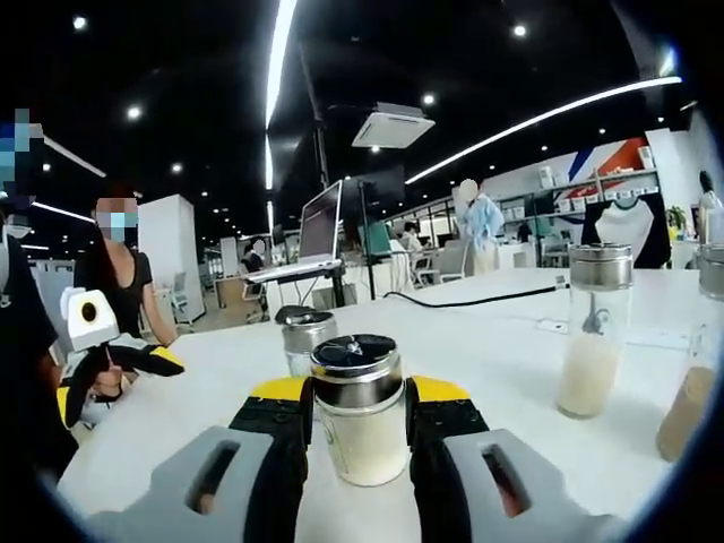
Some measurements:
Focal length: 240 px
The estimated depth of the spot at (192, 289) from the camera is 13.2 ft.
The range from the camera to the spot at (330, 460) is 0.4 ft.
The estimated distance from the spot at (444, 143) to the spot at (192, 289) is 18.9 ft.
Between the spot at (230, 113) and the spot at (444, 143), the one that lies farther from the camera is the spot at (444, 143).
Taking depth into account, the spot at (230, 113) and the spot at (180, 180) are 7.2 ft apart.
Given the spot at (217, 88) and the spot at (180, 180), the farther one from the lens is the spot at (180, 180).
